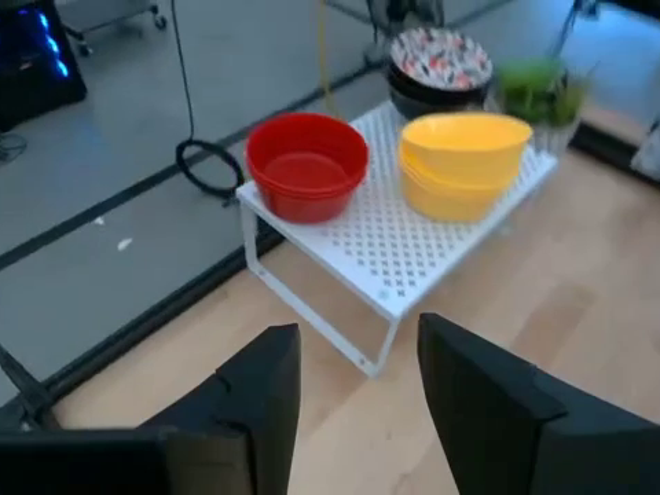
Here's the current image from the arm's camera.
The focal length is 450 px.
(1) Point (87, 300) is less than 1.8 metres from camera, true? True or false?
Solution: true
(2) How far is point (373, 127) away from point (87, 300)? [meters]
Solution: roughly 1.256 metres
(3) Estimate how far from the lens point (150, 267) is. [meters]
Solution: roughly 1.522 metres
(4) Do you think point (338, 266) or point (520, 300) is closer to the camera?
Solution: point (338, 266)
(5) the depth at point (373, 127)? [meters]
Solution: roughly 0.556 metres
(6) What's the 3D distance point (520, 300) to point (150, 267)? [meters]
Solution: roughly 1.287 metres
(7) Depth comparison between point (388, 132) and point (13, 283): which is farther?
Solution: point (13, 283)
